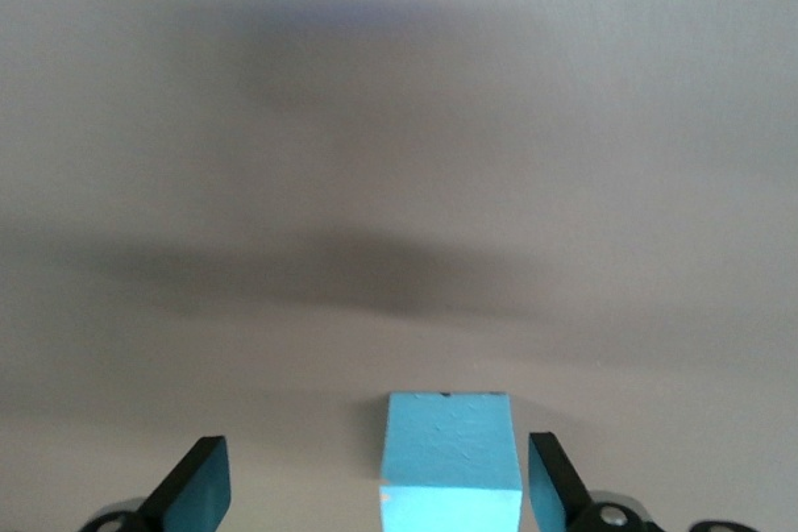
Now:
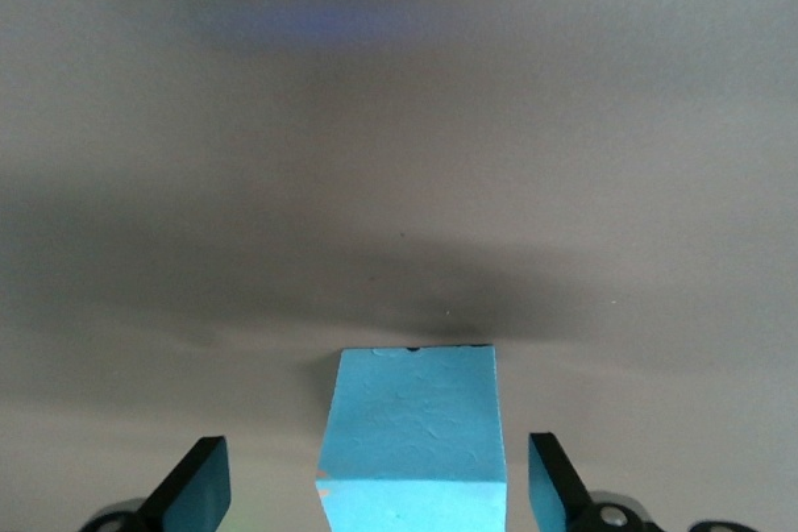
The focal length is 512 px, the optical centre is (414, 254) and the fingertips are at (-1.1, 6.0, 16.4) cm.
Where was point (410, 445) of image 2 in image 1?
[449, 463]
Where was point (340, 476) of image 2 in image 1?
[399, 483]
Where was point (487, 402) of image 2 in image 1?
[505, 434]
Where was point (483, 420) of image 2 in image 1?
[503, 447]
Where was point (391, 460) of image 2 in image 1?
[436, 473]
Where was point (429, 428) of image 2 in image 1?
[463, 452]
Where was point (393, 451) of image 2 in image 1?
[436, 467]
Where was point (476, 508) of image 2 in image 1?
[498, 513]
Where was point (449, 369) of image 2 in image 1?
[475, 410]
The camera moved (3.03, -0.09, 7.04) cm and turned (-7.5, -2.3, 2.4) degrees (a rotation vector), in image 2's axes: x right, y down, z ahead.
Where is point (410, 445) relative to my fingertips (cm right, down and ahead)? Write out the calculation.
Same point in image 1: (449, 463)
Lens distortion: small
Without the rotation = (449, 463) rotated by (7.5, 2.3, -2.4) degrees = (475, 387)
Shift in x = 475 - 410 = 65 px
Pixels from centre = 475 - 414 = 61 px
Depth = (focal length × move right - pixels from centre × move ahead) / shift = (512 × 3.03 - 61 × 7.04) / 65 = (1551.36 - 429.44) / 65 = 1121.92 / 65 = 17.3 cm
Right of the camera = (x - centre x) × depth / focal length = (410 - 414) × 17.3 / 512 = -0.1 cm
Down from the camera = (y - centre y) × depth / focal length = (445 - 254) × 17.3 / 512 = 6.5 cm
Offset = (right, down, depth) - fingertips = (-0.1, 6.5, 17.3) - (-1.1, 6.0, 16.4) = (1.0, 0.5, 0.9) cm
Would closing now pinch that exact spot? maybe
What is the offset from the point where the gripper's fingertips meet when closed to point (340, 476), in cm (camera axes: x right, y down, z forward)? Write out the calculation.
Same point in image 1: (399, 483)
Lens distortion: small
Without the rotation = (399, 483) rotated by (7.5, 2.3, -2.4) degrees = (428, 407)
Shift in x = 428 - 340 = 88 px
Pixels from centre = 428 - 414 = 14 px
Depth = (focal length × move right - pixels from centre × move ahead) / shift = (512 × 3.03 - 14 × 7.04) / 88 = (1551.36 - 98.56) / 88 = 1452.8 / 88 = 16.5 cm
Right of the camera = (x - centre x) × depth / focal length = (340 - 414) × 16.5 / 512 = -2.4 cm
Down from the camera = (y - centre y) × depth / focal length = (476 - 254) × 16.5 / 512 = 7.2 cm
Offset = (right, down, depth) - fingertips = (-2.4, 7.2, 16.5) - (-1.1, 6.0, 16.4) = (-1.3, 1.2, 0.1) cm
Would closing now pinch that exact spot? maybe
